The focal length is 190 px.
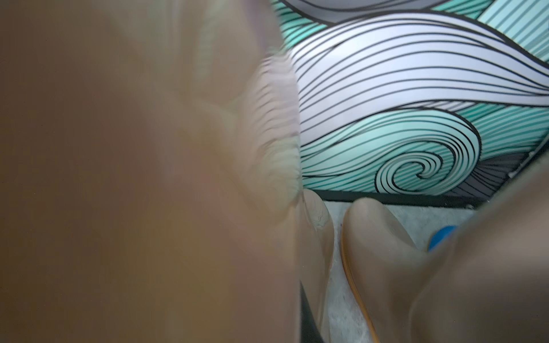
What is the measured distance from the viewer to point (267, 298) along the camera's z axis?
7.7cm

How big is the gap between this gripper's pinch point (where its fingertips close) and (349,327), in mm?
169

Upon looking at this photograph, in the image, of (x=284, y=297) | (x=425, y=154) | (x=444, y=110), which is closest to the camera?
(x=284, y=297)

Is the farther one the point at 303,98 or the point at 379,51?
the point at 303,98

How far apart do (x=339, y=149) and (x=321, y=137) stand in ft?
0.12

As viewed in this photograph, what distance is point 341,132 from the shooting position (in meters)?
0.30

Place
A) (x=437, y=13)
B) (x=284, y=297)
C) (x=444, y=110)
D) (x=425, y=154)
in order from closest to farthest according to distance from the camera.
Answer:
(x=284, y=297), (x=437, y=13), (x=444, y=110), (x=425, y=154)

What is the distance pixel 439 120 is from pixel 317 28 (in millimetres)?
203

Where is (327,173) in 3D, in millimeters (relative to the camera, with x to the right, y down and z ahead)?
(87, 6, 345)

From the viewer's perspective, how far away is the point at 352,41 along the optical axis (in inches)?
8.98

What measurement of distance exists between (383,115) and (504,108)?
14.2 cm

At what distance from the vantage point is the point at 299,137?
0.28 metres

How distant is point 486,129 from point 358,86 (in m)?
0.19

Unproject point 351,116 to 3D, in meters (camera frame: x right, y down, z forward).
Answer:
(0.106, -0.072, 0.281)

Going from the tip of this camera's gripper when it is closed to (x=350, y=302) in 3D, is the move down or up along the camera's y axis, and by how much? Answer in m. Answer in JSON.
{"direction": "down", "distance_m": 0.091}

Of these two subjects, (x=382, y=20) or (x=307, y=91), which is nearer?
(x=382, y=20)

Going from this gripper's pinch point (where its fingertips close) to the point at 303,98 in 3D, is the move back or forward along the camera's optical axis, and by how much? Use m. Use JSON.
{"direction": "forward", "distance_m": 0.179}

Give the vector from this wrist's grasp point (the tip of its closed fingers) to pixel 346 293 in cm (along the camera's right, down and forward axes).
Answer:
(7.9, 8.6, 13.2)

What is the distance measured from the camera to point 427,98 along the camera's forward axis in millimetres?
252

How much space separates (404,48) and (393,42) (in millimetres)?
15

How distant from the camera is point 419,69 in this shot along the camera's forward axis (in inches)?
9.22

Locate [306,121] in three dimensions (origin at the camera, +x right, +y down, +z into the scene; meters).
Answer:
(0.041, -0.069, 0.295)

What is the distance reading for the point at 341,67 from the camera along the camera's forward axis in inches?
9.67

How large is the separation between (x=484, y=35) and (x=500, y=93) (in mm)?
75

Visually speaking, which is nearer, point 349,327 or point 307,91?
point 349,327

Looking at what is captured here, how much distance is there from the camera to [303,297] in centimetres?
7.6

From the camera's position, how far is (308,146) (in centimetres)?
32.0
